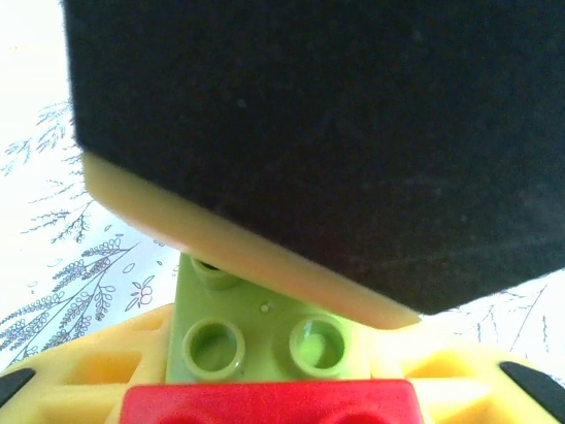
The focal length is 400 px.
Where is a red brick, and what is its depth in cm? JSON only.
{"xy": [265, 403], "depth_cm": 5.6}
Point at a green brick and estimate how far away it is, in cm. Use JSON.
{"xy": [260, 336], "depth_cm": 7.2}
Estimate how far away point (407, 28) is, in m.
0.026
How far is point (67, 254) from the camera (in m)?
0.197
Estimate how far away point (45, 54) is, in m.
0.305
